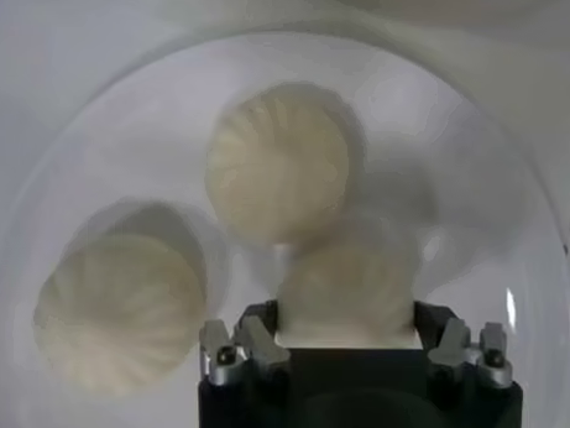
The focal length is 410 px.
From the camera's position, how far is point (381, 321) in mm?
211

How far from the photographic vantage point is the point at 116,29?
251 mm

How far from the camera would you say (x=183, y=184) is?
23.9cm

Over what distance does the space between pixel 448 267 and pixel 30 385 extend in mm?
239

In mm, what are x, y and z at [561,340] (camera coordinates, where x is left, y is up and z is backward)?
(-167, -76, -226)

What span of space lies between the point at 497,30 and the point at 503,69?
2.6 centimetres

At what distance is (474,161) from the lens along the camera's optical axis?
22.8cm

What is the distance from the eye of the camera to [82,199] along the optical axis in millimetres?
232

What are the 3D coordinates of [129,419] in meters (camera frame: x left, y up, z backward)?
(0.087, -0.116, -0.236)

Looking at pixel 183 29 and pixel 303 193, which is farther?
pixel 183 29

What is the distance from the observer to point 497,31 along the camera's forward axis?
0.244 meters

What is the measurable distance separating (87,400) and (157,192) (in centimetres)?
12.1

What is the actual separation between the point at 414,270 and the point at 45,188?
0.209 metres

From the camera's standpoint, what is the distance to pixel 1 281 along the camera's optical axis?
8.90 inches

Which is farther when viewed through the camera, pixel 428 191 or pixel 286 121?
pixel 428 191

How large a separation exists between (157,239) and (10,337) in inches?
3.51

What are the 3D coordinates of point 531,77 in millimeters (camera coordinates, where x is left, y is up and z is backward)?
(-157, 87, -243)

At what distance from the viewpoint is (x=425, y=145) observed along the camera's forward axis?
231mm

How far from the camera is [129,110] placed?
0.749ft

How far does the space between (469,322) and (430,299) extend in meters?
0.027
